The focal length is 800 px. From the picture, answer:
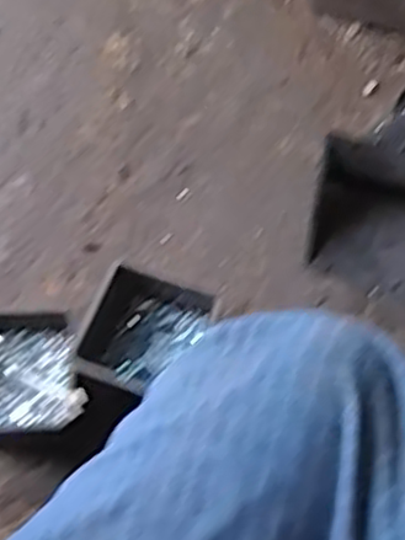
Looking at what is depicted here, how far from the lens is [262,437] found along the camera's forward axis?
17.87 inches

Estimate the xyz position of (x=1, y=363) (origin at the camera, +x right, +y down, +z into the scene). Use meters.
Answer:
(-0.216, 0.099, 0.906)

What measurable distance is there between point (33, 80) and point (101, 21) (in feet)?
0.443

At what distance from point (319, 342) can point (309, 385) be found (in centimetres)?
3.1

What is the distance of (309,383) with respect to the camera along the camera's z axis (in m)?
0.461

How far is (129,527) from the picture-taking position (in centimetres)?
45.5

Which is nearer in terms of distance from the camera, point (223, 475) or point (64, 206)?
point (223, 475)

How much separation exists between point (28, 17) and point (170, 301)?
20.78 inches

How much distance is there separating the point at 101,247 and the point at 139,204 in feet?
0.260

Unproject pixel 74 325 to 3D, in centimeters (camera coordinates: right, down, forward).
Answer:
(-14.0, 5.9, 90.7)

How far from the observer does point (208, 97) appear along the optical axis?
1.120 m

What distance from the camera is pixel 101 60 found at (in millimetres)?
1153

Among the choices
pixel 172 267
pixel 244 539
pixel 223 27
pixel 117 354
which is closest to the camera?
pixel 244 539

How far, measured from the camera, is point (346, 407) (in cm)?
45.2

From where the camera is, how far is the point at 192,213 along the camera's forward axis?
1.056 meters

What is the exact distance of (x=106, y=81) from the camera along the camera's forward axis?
1.141m

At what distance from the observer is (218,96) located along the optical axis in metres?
1.123

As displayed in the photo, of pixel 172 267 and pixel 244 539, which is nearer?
pixel 244 539

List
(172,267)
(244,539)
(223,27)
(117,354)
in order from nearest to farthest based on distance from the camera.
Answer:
1. (244,539)
2. (117,354)
3. (172,267)
4. (223,27)

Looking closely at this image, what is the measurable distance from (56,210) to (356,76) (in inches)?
17.93

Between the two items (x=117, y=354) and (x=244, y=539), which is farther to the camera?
(x=117, y=354)

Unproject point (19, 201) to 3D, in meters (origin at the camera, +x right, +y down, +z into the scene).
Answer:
(-0.242, -0.094, 1.081)

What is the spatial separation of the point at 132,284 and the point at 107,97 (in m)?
0.350
